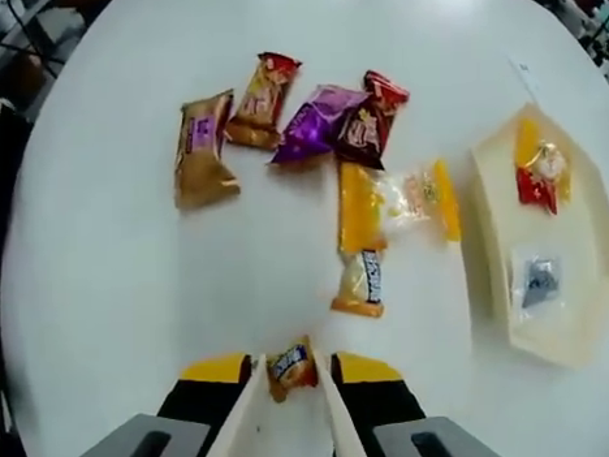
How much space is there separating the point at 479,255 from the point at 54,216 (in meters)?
0.31

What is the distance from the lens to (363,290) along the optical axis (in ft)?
0.46

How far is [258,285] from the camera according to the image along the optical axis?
14.6 centimetres

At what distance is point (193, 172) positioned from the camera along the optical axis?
14.7 centimetres

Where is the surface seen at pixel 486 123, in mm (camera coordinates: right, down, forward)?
(157, -89, 187)

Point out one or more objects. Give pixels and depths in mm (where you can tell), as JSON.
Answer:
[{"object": "yellow-and-clear bag", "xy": [393, 202]}, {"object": "container", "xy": [594, 296]}, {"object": "small clear packet", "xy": [540, 281]}, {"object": "small orange-and-blue wrapped candy", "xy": [290, 366]}, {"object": "white table", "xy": [130, 283], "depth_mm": 142}, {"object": "red-and-yellow packet", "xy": [541, 179]}]

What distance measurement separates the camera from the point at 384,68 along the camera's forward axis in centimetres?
19.6

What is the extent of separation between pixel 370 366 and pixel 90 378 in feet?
0.58

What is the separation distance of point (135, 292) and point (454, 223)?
0.19 metres

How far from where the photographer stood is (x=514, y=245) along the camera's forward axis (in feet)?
0.49

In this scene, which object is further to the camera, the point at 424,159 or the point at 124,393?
the point at 424,159

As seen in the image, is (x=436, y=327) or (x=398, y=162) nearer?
(x=436, y=327)

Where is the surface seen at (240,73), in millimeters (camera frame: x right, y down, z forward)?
(-50, -122, 189)

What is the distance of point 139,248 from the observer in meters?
0.15

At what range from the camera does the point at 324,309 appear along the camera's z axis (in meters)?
0.14

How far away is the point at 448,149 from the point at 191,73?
210 mm

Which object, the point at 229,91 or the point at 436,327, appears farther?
the point at 229,91

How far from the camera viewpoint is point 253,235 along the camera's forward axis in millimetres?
153
